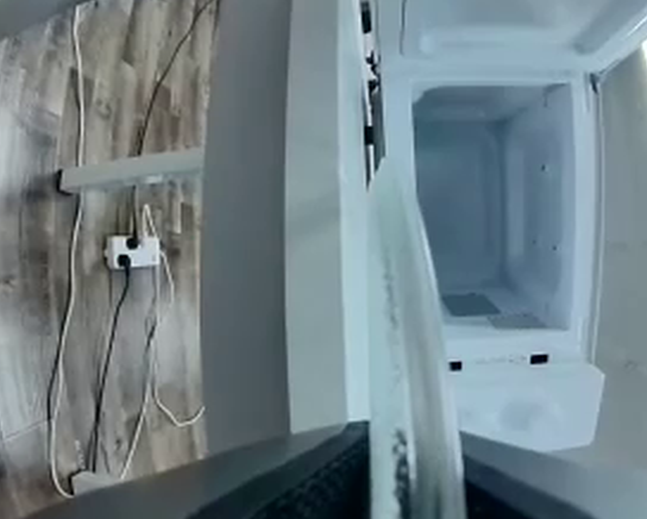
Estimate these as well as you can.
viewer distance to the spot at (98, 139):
0.87 m
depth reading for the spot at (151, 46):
1.03 m
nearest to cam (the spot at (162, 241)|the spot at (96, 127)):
the spot at (96, 127)
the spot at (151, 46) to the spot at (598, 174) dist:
1.27 m
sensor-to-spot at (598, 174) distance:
0.30 m
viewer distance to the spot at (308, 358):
0.12 m
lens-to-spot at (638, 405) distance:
2.55 m
